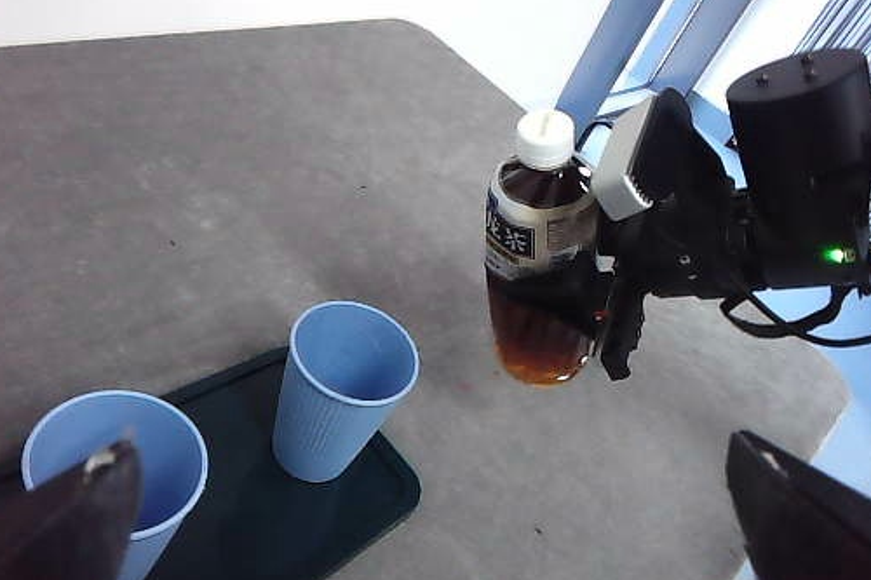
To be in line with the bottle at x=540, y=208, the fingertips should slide 6.1 cm right.
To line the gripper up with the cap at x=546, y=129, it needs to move 6.2 cm right.
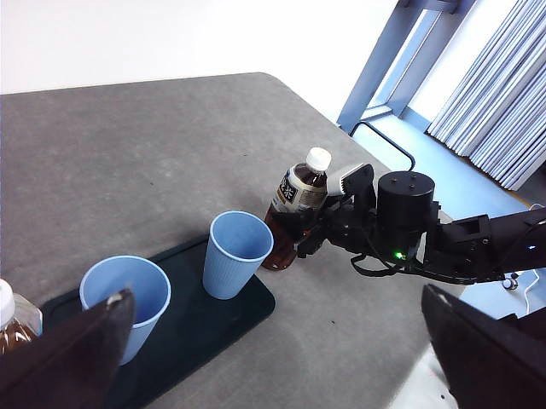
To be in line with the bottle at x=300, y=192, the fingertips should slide 2.8 cm right.
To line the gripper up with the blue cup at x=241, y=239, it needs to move 5.5 cm left.
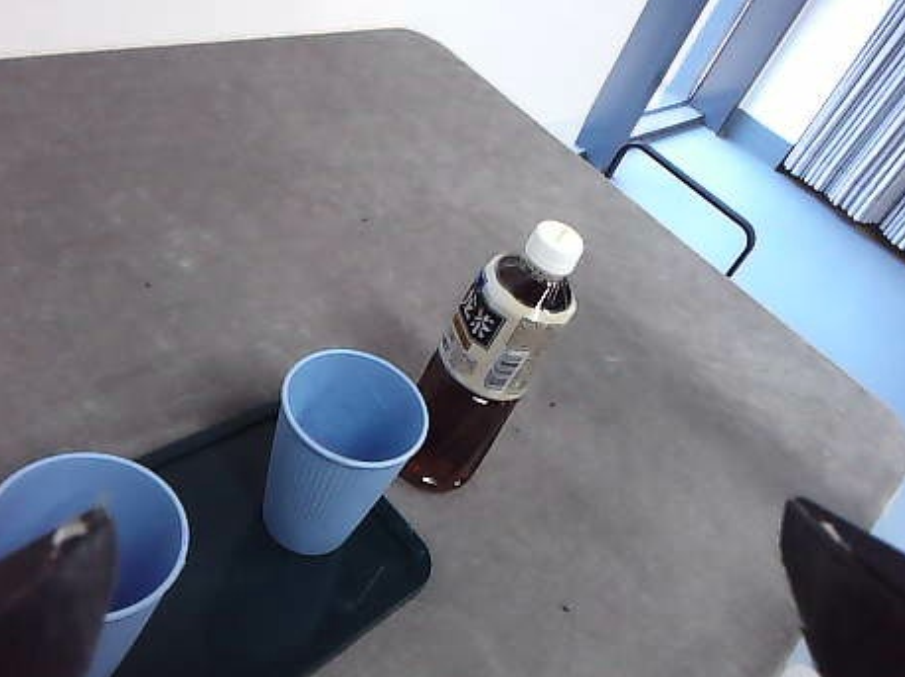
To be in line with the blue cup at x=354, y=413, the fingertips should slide 6.1 cm left.
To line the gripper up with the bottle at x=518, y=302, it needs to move 3.9 cm right.
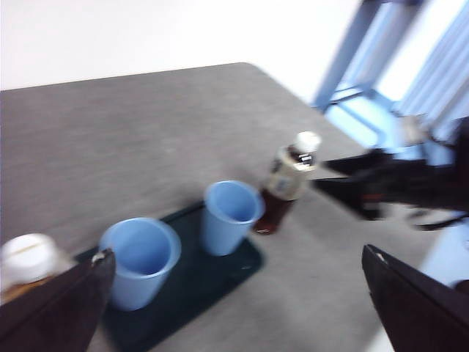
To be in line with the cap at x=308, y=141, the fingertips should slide 10.6 cm right.
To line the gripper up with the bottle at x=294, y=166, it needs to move 8.5 cm right.
